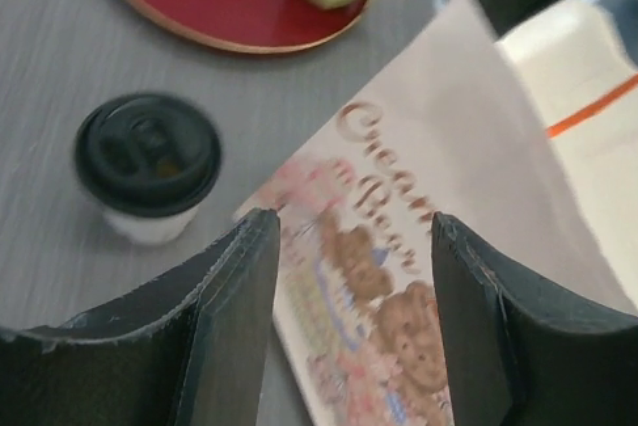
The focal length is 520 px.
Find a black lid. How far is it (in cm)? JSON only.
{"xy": [147, 156], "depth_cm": 31.0}
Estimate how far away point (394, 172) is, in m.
0.25
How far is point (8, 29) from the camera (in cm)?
44.4
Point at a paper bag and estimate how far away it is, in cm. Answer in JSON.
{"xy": [444, 134], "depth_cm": 22.8}
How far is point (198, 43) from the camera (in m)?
0.50
